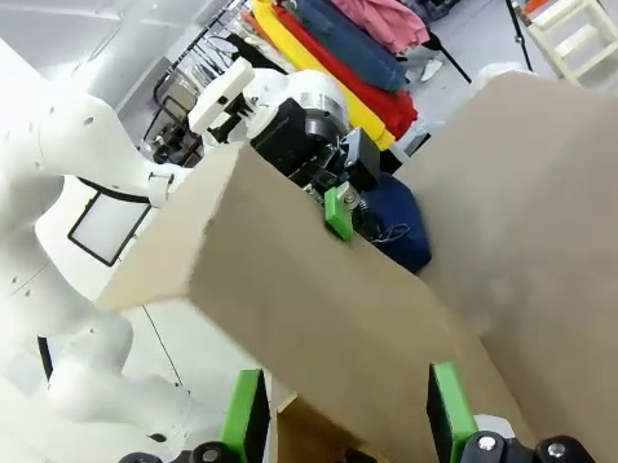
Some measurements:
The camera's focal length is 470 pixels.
Camera-to-point column 48, row 35 range? (Unit: m) Leave out the unit.
2.8

Can you tell how far point column 317, row 180 is from the camera? (Unit: m) Leave out the unit.
0.4

Give the range difference of point column 100, row 71 relative to point column 54, row 450. (Unit: m) Leave out the unit.
2.2

Estimate the distance between the camera and point column 313, row 26. (Unit: m) Leave out the unit.
1.6

need distance point column 54, row 450 to point column 603, row 308
(Unit: m) Leave out the unit.
2.7

How far away does point column 603, row 308 sit from the point where this was shot? (Unit: m) Leave out the unit.
0.3

distance from camera to point column 525, row 370? (Unit: m) Leave out the unit.
0.3

